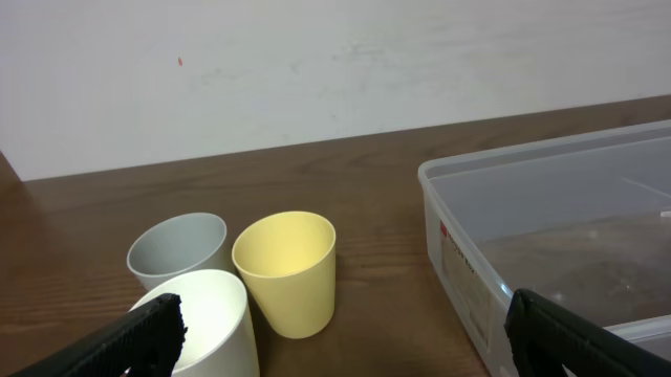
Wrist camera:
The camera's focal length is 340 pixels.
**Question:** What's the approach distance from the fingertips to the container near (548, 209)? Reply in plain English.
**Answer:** The approach depth from the fingertips to the container is about 238 millimetres.

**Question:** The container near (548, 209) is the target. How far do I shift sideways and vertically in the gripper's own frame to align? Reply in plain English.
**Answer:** In the tool frame, pointing the fingers straight at the container near (548, 209) calls for a shift of 218 millimetres to the right and 99 millimetres down.

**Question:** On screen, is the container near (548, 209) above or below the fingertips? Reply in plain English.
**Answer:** The container near (548, 209) appears above the fingertips in the image.

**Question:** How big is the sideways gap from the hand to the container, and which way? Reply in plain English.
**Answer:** Measured left/right from the fingertips, the container sits 218 millimetres to the right.

